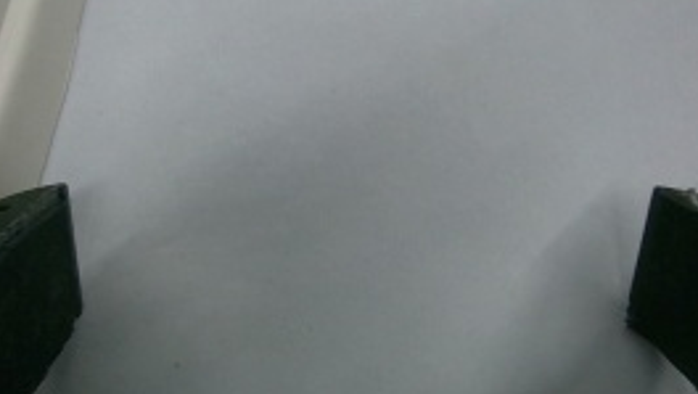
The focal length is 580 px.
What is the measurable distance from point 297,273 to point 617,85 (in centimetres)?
7.8

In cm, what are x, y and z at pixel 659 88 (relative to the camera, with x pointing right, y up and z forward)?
(6.5, 2.3, 12.5)

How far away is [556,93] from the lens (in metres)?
0.123

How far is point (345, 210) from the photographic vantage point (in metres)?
0.112

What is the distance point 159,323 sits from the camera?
10.2cm

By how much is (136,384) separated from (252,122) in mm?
54

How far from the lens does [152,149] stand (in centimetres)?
11.4

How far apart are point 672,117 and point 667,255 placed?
49 mm

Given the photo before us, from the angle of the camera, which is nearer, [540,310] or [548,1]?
[540,310]

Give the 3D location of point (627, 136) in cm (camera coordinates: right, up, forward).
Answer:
(5.7, 1.3, 12.1)

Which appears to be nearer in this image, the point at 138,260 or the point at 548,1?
the point at 138,260

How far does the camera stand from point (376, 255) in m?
0.109

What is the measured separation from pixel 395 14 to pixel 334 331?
2.77 inches

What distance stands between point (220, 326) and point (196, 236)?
1.8 centimetres

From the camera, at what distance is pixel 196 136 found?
11.5 cm

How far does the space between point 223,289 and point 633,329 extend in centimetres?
7.1

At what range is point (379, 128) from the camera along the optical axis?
0.388ft

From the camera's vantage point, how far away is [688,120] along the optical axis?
0.403ft

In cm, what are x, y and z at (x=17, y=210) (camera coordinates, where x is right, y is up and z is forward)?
(-4.4, -0.2, 7.2)

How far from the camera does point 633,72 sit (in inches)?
4.97

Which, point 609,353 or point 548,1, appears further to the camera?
point 548,1
